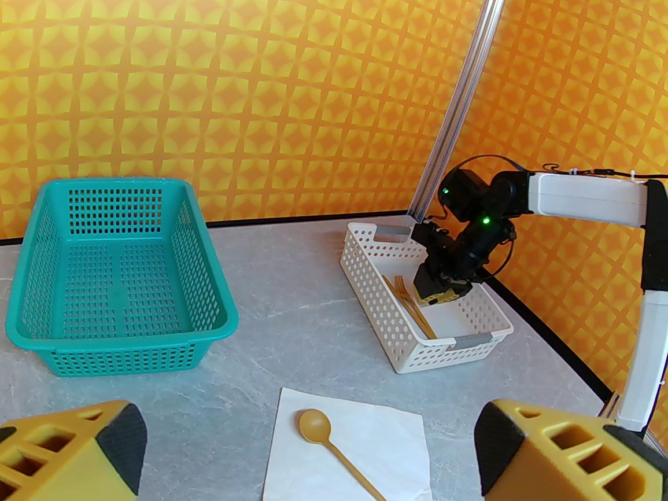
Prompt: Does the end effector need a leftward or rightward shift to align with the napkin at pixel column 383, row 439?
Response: right

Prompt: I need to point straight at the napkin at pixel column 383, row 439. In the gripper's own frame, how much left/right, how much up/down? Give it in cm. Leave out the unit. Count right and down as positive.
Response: [11.6, 34.1]

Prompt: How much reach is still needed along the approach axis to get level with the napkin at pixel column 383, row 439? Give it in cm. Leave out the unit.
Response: 19.1

